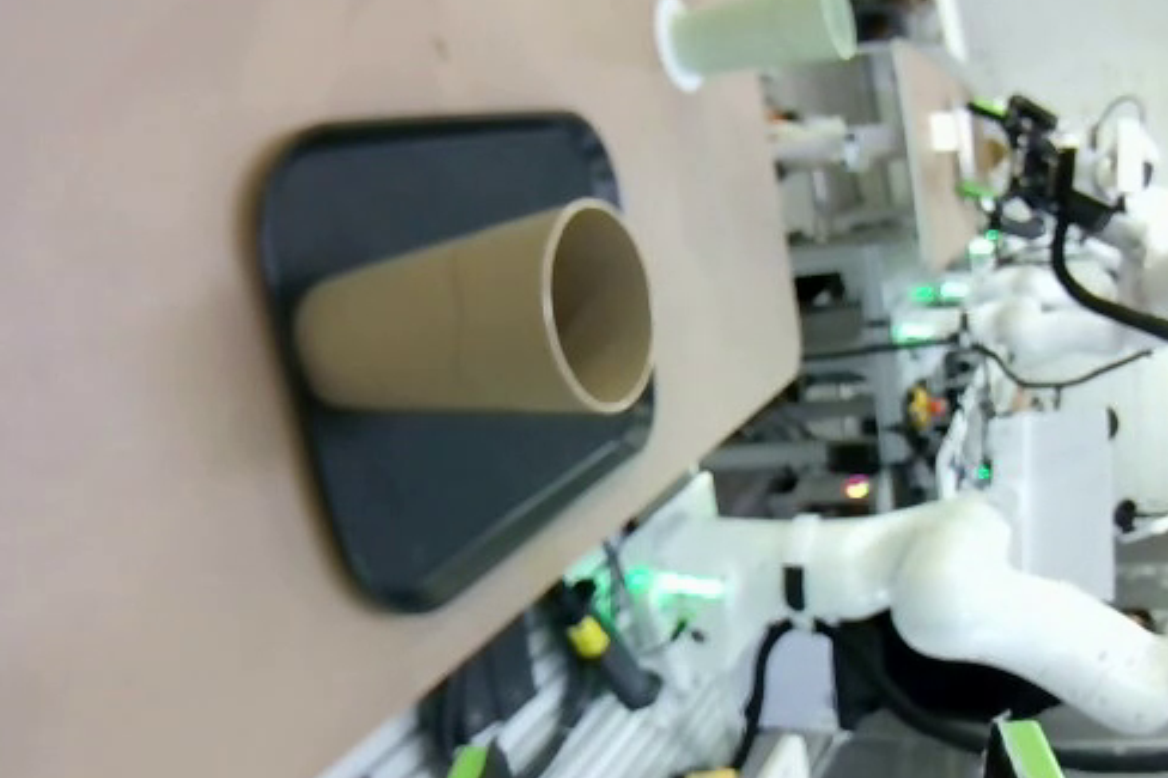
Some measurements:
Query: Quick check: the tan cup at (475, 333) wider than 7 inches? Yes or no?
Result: no
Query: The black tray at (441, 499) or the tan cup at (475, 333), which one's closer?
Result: The tan cup, I think.
